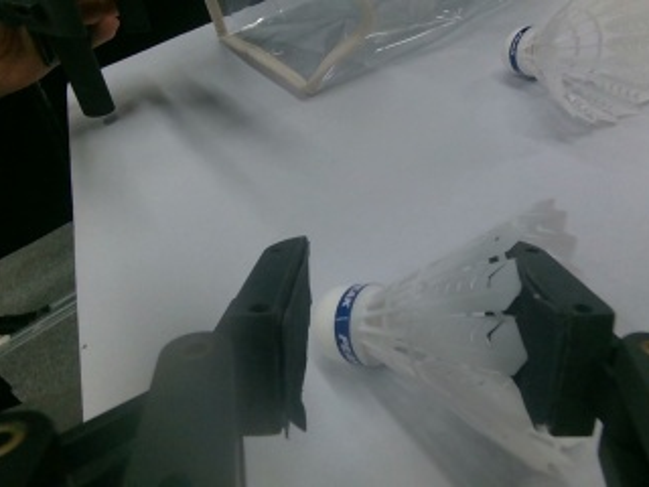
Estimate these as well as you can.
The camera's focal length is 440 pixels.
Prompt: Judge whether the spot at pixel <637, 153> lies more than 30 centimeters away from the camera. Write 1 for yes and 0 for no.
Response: 0

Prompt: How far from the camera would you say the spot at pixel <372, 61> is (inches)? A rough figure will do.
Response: 12 inches

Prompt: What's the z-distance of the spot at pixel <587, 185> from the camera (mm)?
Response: 171 millimeters

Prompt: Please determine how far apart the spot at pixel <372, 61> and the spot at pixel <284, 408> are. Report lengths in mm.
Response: 285 millimeters

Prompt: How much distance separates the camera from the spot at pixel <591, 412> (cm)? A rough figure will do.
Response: 7 centimeters

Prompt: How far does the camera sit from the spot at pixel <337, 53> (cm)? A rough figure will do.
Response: 29 centimeters

